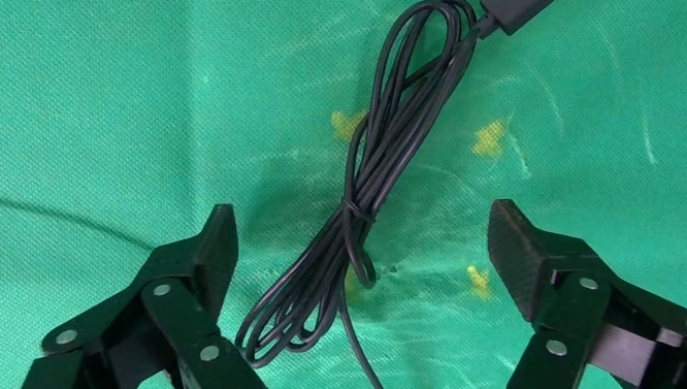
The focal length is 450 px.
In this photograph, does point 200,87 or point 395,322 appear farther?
point 395,322

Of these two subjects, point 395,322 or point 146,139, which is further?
point 395,322

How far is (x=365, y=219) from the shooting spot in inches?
6.39

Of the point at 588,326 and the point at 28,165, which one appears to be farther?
the point at 28,165

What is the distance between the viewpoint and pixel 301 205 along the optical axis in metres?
0.169

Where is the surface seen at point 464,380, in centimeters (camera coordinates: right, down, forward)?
(5.3, 8.1, 19.7)

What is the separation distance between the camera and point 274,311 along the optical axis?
0.546 ft

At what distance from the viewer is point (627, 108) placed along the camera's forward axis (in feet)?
0.607

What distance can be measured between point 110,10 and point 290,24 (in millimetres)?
59

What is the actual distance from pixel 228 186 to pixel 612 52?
15.8cm

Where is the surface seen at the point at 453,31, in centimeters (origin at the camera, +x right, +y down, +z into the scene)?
(3.8, -5.7, 15.7)

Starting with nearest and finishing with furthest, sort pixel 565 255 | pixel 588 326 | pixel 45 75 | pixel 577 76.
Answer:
pixel 588 326
pixel 565 255
pixel 45 75
pixel 577 76

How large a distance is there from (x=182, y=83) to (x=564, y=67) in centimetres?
14.4

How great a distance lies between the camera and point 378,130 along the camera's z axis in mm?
160

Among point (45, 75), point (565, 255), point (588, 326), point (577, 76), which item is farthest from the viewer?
point (577, 76)

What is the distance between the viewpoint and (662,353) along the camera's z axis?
9.5cm

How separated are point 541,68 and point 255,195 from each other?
120 mm

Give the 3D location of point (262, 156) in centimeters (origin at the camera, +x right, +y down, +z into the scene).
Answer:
(-3.0, -1.4, 16.3)

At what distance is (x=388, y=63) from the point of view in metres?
0.164

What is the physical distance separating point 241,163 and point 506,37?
11.0 centimetres

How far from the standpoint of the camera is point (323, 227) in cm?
16.6

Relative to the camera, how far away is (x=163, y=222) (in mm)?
161

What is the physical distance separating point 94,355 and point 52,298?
89 mm
